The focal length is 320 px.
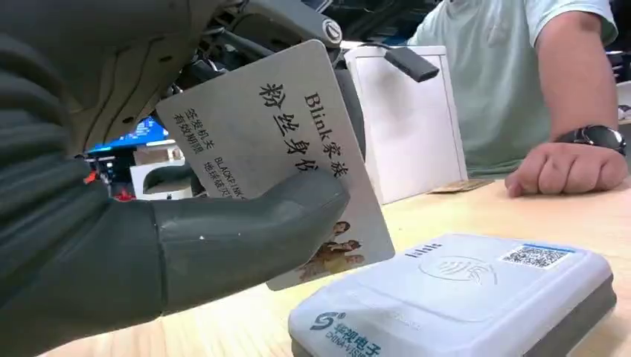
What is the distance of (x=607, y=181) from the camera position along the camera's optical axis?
34.2 centimetres

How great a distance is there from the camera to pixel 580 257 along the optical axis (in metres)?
0.134

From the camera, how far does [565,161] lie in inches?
13.82

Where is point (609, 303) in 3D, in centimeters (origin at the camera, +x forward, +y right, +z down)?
(13.4, 12.4, 5.2)

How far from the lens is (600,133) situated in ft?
1.235

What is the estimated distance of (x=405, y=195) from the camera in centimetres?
51.6

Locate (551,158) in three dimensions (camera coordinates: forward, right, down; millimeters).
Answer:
(359, 266, -24)

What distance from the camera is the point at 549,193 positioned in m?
0.367

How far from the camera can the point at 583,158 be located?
1.139ft

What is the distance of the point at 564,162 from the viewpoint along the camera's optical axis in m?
0.351

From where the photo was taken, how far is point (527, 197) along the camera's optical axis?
38.7 centimetres
